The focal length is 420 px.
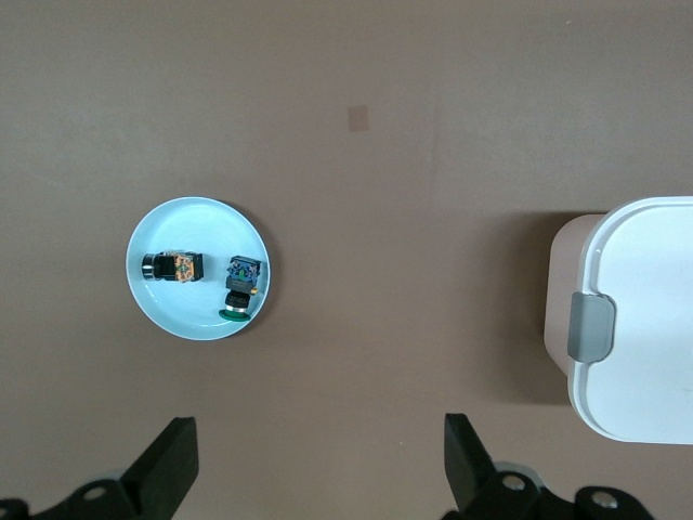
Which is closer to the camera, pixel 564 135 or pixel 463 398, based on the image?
pixel 564 135

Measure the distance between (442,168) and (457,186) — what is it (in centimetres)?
2.9

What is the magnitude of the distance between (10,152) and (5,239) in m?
0.115

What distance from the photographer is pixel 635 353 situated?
1.262 feet

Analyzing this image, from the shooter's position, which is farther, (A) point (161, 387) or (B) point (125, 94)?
(A) point (161, 387)

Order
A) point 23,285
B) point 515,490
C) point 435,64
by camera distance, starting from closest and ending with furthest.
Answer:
point 515,490 < point 435,64 < point 23,285

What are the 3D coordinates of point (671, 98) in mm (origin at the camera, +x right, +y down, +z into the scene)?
(379, -196, 491)

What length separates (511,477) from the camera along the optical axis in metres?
0.105

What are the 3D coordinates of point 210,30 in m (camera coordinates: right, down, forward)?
(-0.167, -0.280, 0.499)

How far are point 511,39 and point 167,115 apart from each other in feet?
1.392

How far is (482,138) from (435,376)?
309 mm

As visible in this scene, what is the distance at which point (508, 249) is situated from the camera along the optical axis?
0.527 m

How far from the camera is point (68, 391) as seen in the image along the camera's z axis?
0.583 m

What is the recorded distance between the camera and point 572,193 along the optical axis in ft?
1.679

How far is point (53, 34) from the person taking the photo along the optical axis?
50.7 centimetres

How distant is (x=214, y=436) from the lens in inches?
23.00

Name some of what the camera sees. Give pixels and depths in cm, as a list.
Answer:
- orange switch [174, 268]: 51.6 cm
- white box [639, 314]: 37.9 cm

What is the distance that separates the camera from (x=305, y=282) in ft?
1.785
